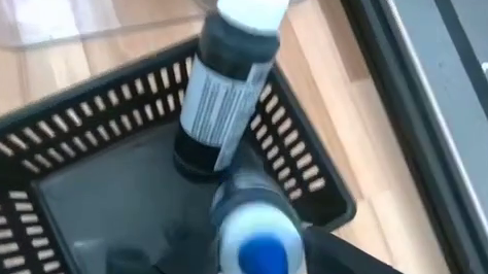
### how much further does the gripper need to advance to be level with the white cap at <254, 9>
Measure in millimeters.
44

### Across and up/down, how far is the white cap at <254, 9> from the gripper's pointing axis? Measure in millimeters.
4 left, 72 up

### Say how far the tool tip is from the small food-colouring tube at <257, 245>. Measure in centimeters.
1.8

